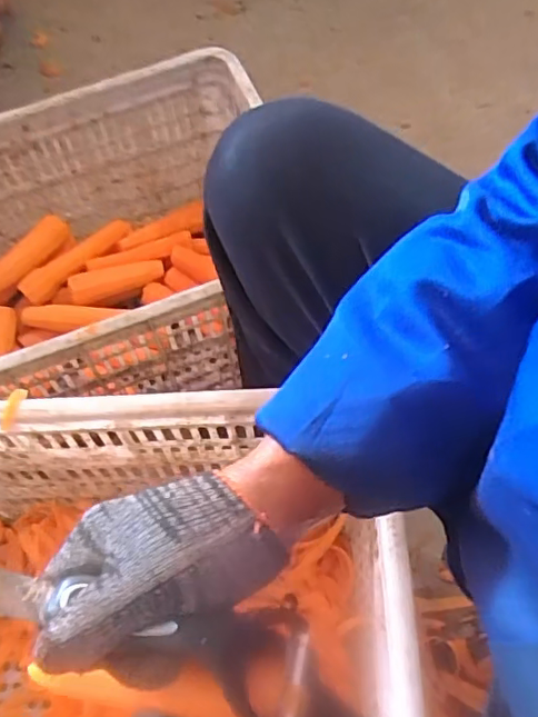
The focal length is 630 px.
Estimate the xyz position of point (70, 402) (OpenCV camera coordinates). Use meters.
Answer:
(-0.180, 0.045, 0.565)

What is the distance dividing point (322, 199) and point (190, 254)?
1.788 feet

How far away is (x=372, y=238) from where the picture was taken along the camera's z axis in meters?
0.444

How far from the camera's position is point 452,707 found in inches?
27.35

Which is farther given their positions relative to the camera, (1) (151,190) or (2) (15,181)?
(1) (151,190)

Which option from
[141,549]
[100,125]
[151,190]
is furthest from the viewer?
[151,190]

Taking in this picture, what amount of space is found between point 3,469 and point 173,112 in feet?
1.784

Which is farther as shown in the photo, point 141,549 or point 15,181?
point 15,181

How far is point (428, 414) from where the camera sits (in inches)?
12.12

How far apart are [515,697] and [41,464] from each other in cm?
53.7

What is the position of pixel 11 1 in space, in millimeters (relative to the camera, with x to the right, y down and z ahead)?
(-524, -706, 1393)

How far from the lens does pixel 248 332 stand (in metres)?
0.537

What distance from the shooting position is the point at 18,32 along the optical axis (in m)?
1.363

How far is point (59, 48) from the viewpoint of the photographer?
1.370m

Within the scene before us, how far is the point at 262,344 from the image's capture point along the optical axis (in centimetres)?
52.8

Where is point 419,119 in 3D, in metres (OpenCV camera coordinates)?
(0.263, -0.404, 1.182)

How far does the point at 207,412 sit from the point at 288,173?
0.222 metres

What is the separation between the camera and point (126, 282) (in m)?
0.973

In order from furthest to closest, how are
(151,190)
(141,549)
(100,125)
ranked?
1. (151,190)
2. (100,125)
3. (141,549)

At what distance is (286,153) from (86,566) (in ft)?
0.961

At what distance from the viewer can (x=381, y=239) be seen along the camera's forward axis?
44.4 cm

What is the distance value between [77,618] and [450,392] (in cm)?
20.2
